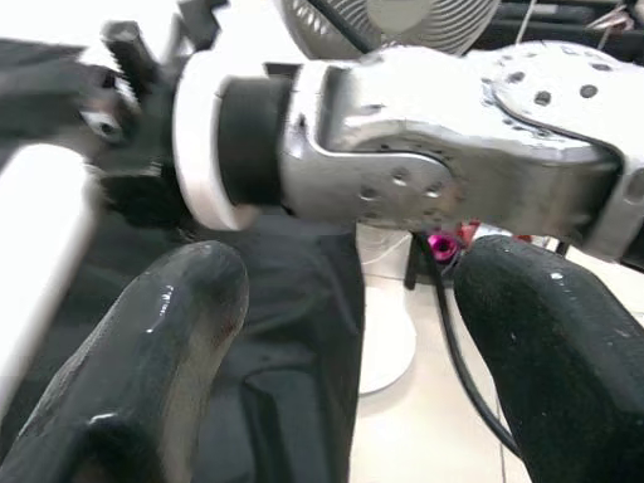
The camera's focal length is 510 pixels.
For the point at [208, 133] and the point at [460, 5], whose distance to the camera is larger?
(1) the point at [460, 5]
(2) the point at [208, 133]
1
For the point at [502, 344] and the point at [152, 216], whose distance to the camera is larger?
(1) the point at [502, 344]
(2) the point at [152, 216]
2
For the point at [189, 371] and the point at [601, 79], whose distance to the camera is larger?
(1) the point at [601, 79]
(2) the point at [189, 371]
1
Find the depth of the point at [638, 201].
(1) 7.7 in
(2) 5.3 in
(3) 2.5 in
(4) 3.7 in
2
